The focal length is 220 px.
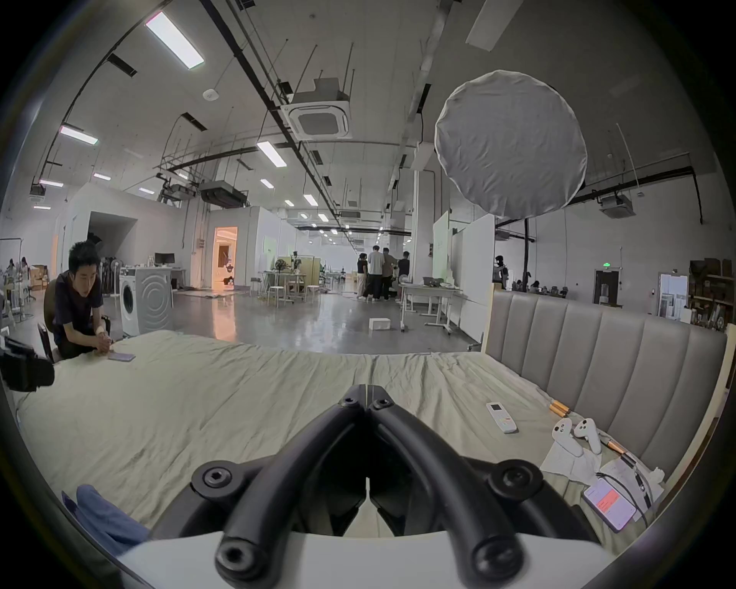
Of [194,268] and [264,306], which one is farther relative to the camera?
[194,268]

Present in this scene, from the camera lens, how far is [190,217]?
5.532 m

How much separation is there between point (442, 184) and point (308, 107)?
4.762 metres

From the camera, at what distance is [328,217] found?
7.898m

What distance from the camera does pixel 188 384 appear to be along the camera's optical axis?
1.723ft

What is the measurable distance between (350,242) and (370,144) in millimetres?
3376

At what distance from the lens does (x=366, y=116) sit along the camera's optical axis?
170.26 inches

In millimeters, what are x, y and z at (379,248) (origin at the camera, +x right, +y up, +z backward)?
(392, 1583, -7369)

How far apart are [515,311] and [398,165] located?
673.1 cm

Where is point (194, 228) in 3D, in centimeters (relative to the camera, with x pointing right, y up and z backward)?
(-589.4, 223.7, -562.0)

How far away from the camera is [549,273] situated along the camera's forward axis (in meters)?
6.452

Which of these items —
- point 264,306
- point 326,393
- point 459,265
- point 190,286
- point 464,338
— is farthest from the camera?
point 190,286

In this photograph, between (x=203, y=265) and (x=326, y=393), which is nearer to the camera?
(x=326, y=393)

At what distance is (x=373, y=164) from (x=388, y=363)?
286.40 inches

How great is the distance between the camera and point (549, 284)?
6.468 metres

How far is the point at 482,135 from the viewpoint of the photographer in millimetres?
813

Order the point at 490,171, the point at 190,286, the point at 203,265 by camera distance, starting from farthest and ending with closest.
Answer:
the point at 203,265 → the point at 190,286 → the point at 490,171

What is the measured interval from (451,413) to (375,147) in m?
7.099

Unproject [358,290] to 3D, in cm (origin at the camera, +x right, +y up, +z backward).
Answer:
(-29.8, 12.3, -695.8)

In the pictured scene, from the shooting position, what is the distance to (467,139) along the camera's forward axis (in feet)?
2.864

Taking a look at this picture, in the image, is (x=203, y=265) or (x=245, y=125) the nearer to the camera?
(x=245, y=125)

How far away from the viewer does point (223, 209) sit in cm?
629.5

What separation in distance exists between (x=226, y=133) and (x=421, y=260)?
21.934 feet
